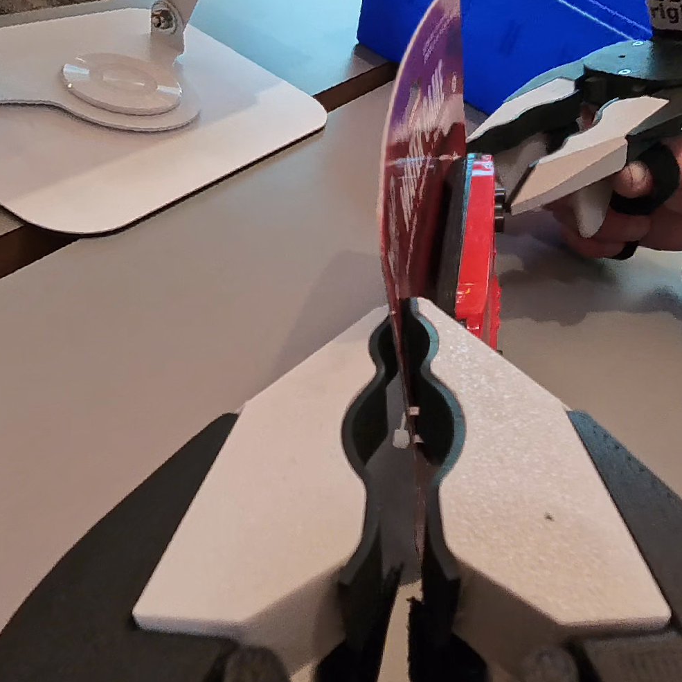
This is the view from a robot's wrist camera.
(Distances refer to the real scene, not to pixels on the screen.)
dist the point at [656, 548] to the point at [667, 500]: 10 millimeters.
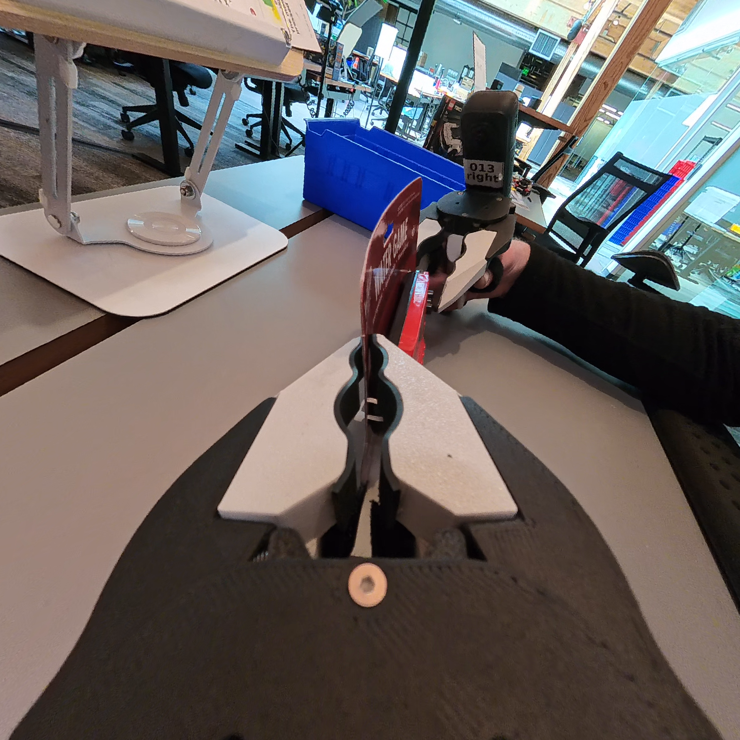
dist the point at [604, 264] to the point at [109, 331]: 5339 millimeters.
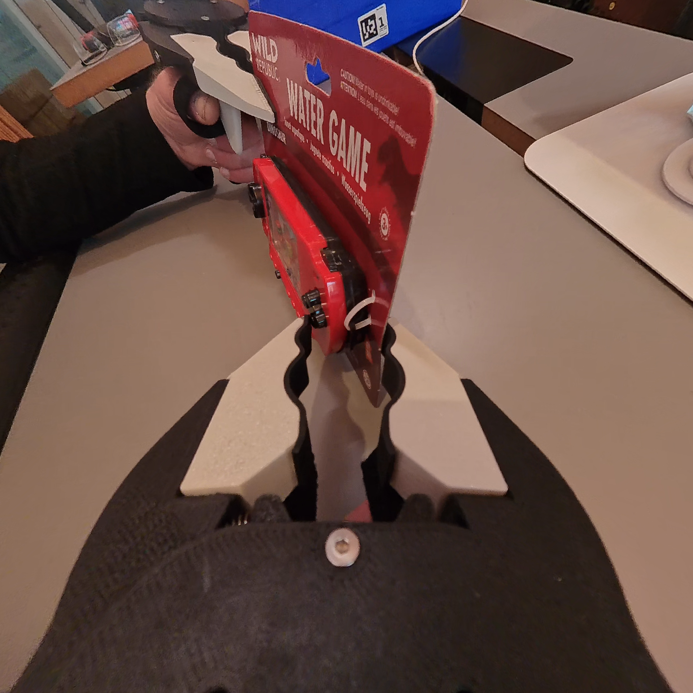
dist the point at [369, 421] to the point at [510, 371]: 85 millimeters.
